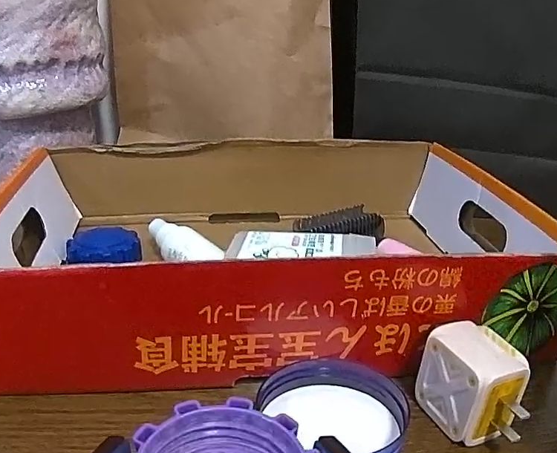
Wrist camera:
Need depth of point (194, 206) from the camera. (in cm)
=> 45.3 cm
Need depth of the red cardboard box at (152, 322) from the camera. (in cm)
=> 23.2 cm
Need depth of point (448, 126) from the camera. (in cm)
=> 48.3 cm
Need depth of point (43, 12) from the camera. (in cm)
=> 40.3 cm
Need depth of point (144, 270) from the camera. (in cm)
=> 22.1 cm
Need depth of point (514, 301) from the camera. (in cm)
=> 26.2 cm
